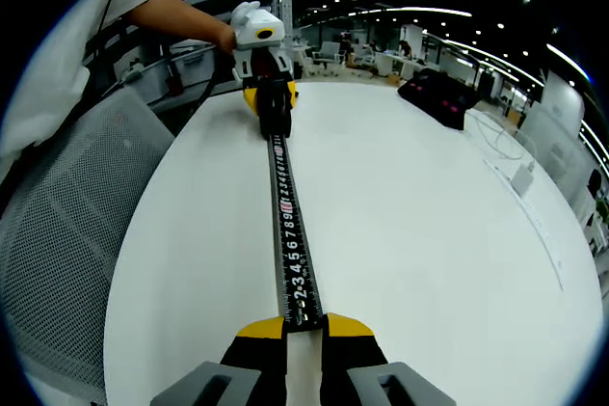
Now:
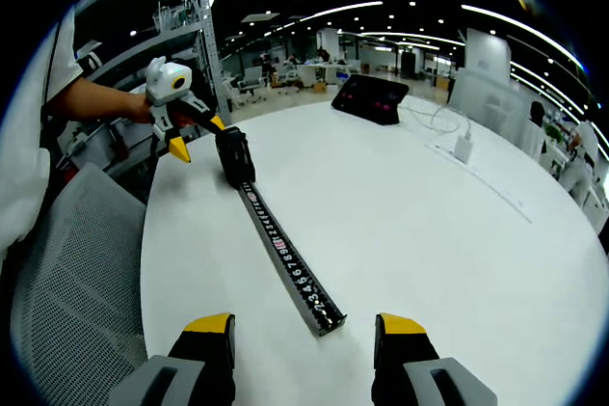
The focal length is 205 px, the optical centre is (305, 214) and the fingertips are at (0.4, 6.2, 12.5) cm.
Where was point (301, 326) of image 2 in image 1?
[272, 309]
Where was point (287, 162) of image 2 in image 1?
[331, 128]
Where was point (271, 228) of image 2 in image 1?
[285, 187]
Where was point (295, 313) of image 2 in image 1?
[272, 294]
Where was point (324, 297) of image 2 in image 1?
[310, 285]
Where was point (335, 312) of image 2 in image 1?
[315, 309]
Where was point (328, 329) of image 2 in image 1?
[296, 327]
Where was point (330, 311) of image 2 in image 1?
[310, 306]
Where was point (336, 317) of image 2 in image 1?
[314, 316]
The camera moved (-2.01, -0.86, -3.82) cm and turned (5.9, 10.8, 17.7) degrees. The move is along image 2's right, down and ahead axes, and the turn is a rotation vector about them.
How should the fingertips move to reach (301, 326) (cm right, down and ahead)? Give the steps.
In image 1: (272, 309)
Lens distortion: large, but it mostly cancels out here
Without the rotation = (272, 309) rotated by (-5.9, -10.8, -17.7) degrees = (266, 352)
Disparity in x = 266 - 301 = -35 px
Pixels from centre = 266 - 305 = -39 px
Depth = (focal length * move right - pixels from centre * move ahead) / disparity = (205 * (-2.01) - (-39) * (-3.82)) / (-35) = (-412.05 - 148.98) / (-35) = -561.03 / (-35) = 16.0 cm
Right of the camera ≈ -0.4 cm
Down from the camera ≈ 9.8 cm
From the fingertips = (right, down, depth) - fingertips = (-0.4, 9.8, 16.0) - (0.4, 6.2, 12.5) = (-0.8, 3.6, 3.5) cm
Between the fingers? no
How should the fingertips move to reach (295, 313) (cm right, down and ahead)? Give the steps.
In image 1: (272, 294)
Lens distortion: small
Without the rotation = (272, 294) rotated by (-5.9, -10.8, -17.7) degrees = (261, 336)
Disparity in x = 261 - 295 = -34 px
Pixels from centre = 261 - 305 = -44 px
Depth = (focal length * move right - pixels from centre * move ahead) / disparity = (205 * (-2.01) - (-44) * (-3.82)) / (-34) = (-412.05 - 168.08) / (-34) = -580.13 / (-34) = 17.1 cm
Right of the camera ≈ -0.9 cm
Down from the camera ≈ 9.1 cm
From the fingertips = (right, down, depth) - fingertips = (-0.9, 9.1, 17.1) - (0.4, 6.2, 12.5) = (-1.3, 2.9, 4.6) cm
Between the fingers? no
